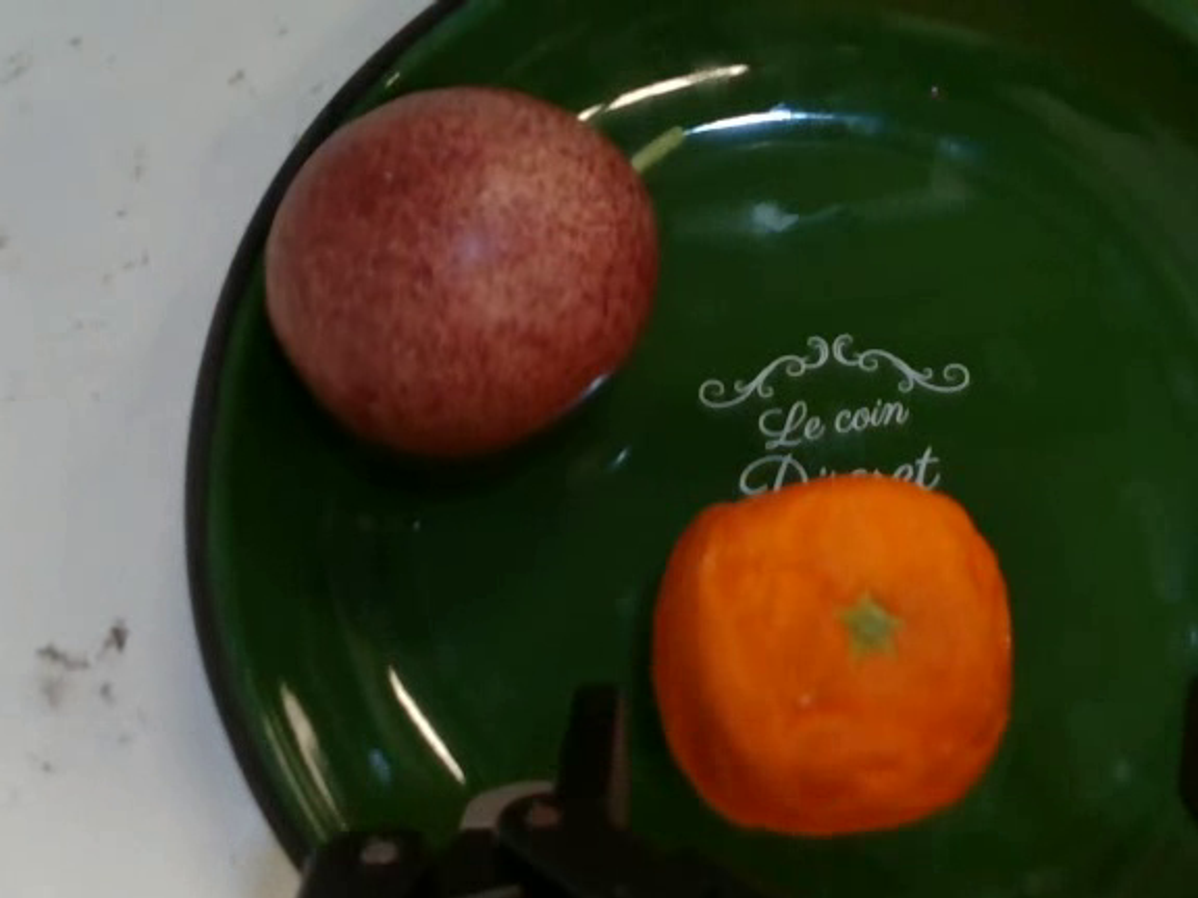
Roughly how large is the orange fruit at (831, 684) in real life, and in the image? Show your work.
Actual span: about 5.6 cm
Edge pixels: (831, 479), (831, 834)
Apparent span = 834 - 479 = 355 px
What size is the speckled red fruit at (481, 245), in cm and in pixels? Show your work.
Actual span: about 6.5 cm
Edge pixels: (312, 392), (604, 139)
Apparent span = sqrt((604 - 312)^2 + (392 - 139)^2) = 386 px
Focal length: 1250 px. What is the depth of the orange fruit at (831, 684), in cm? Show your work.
Distance from the camera = focal length * actual span / apparent span = 1250 * 5.6 / 355 = 19.7 cm
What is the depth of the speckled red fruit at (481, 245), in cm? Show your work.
Distance from the camera = focal length * actual span / apparent span = 1250 * 6.5 / 386 = 21.0 cm
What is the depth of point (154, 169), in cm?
25.9
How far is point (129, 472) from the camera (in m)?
0.24
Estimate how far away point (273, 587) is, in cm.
21.9
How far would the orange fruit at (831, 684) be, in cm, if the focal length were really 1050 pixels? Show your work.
Distance from the camera = focal length * actual span / apparent span = 1050 * 5.6 / 355 = 16.6 cm
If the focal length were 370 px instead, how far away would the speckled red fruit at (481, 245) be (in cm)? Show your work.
Distance from the camera = focal length * actual span / apparent span = 370 * 6.5 / 386 = 6.2 cm
